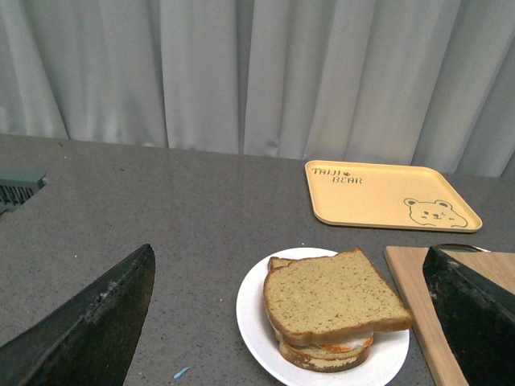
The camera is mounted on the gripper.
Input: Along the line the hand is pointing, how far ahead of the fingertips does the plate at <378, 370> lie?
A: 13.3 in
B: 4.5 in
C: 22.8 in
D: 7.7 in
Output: B
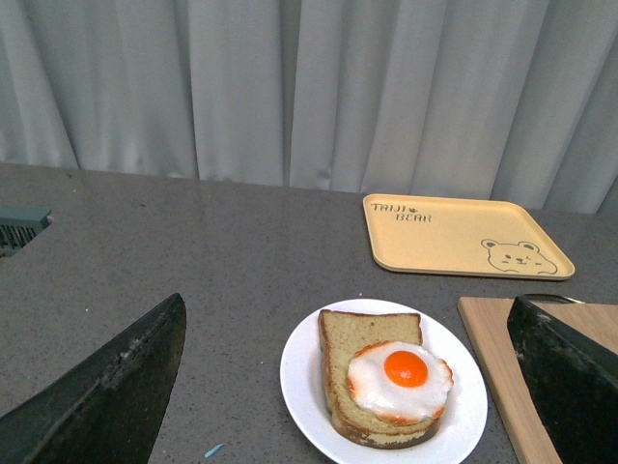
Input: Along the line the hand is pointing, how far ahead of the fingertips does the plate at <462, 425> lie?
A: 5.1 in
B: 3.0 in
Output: A
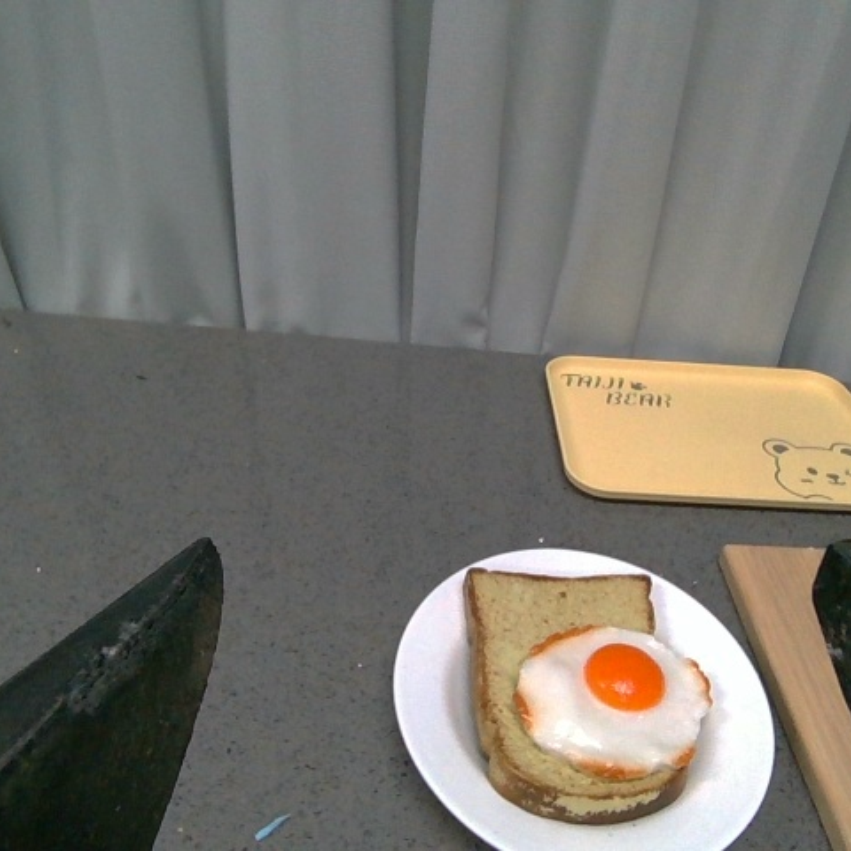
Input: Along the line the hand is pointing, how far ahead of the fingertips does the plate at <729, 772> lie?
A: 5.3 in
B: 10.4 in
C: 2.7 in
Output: A
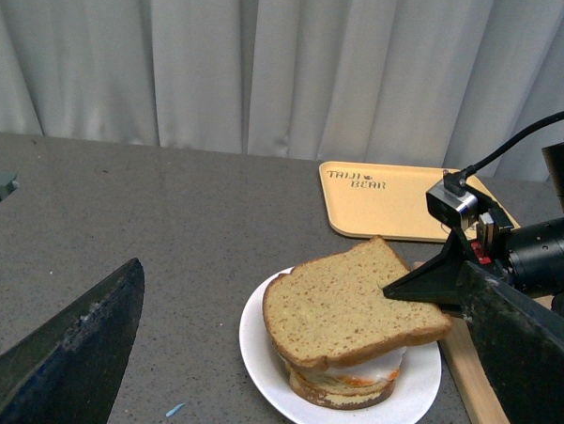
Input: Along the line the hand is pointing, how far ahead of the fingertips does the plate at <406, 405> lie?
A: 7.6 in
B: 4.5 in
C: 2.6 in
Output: B
